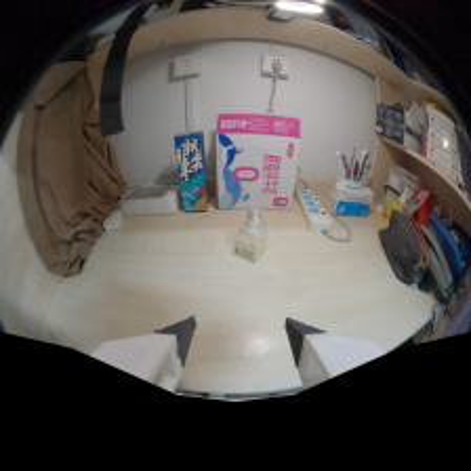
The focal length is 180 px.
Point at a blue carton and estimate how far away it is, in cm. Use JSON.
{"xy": [190, 171], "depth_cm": 46.2}
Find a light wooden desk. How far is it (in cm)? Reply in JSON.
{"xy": [158, 284], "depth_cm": 33.1}
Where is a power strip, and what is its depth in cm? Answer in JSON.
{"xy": [314, 207], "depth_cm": 51.1}
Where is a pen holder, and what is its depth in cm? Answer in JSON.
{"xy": [354, 175], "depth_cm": 50.2}
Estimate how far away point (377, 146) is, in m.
0.48
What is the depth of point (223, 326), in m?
0.27
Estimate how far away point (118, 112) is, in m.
0.23
